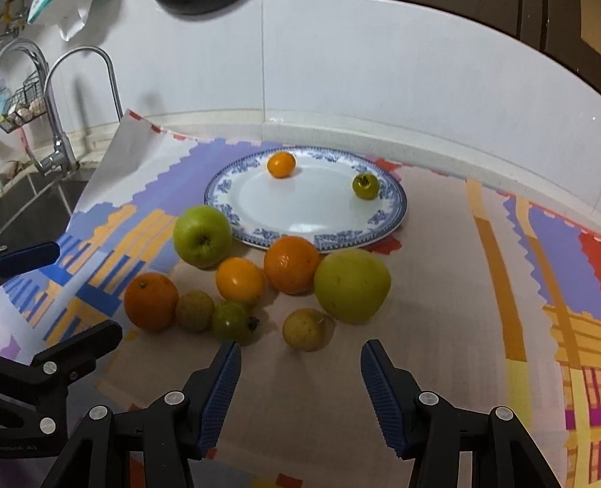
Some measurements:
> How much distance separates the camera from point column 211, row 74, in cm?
The z-distance from the camera to point column 211, row 74 is 35.9 cm.
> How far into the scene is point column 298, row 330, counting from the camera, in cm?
The distance from the camera to point column 298, row 330 is 15.4 cm.
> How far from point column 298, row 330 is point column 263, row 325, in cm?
Between point column 263, row 325 and point column 298, row 330, the distance is 3.4 cm.
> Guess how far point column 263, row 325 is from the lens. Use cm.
Along the camera's viewing axis, point column 263, row 325 is 17.8 cm out.
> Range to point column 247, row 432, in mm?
The estimated depth of point column 247, row 432 from the camera is 123 mm.
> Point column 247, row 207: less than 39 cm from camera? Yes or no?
Yes
